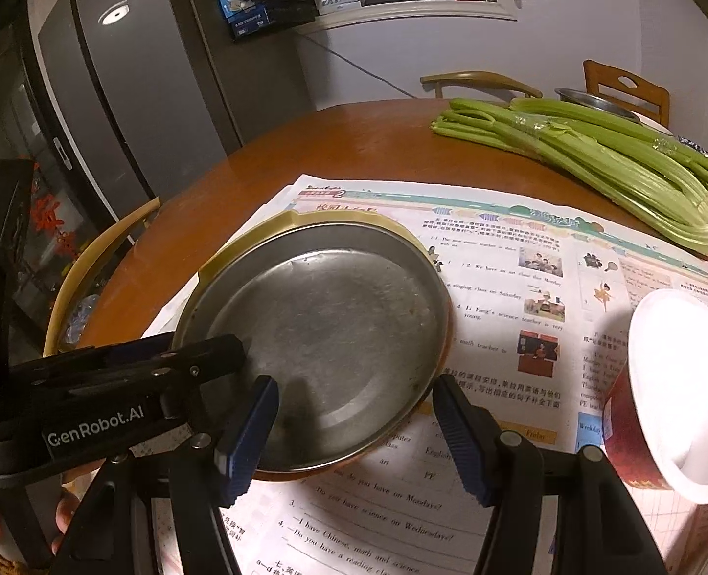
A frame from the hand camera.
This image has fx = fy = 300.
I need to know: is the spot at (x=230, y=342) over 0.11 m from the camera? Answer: yes
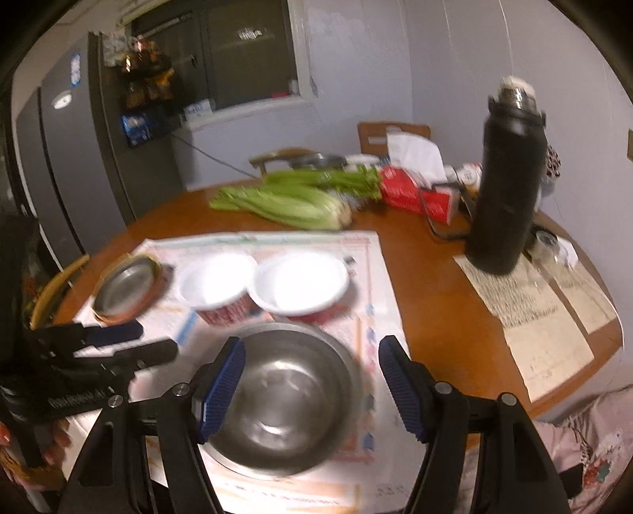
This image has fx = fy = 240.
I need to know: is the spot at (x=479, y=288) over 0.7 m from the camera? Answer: no
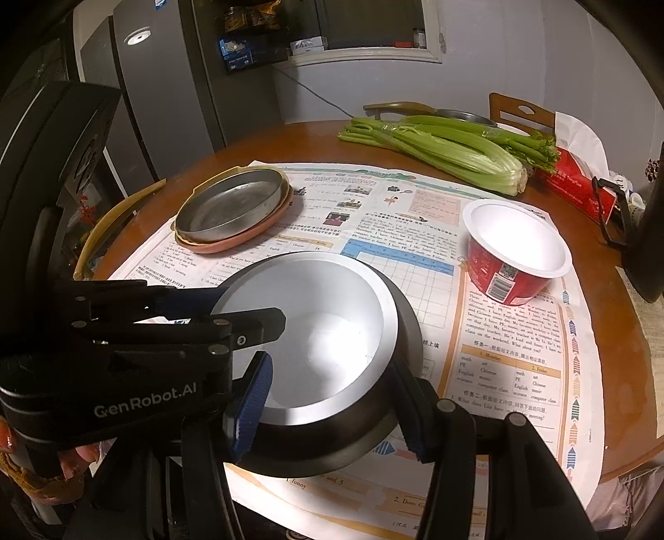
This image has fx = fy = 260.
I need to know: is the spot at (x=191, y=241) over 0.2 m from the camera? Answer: yes
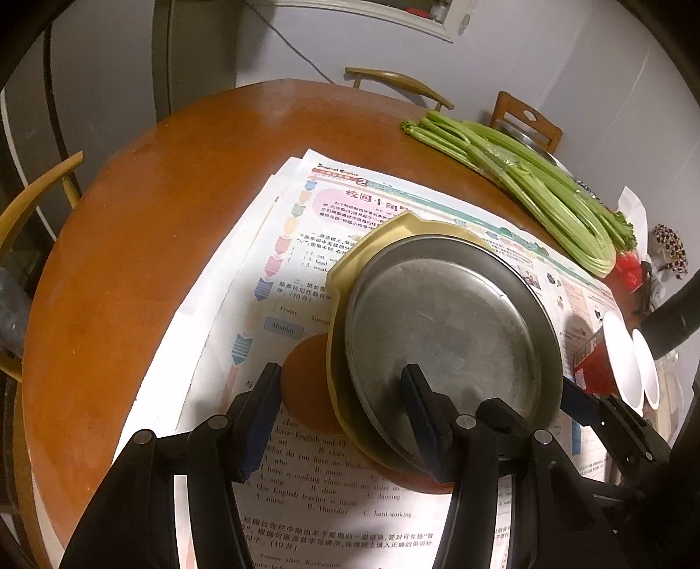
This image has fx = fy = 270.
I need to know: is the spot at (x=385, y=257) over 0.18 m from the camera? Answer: no
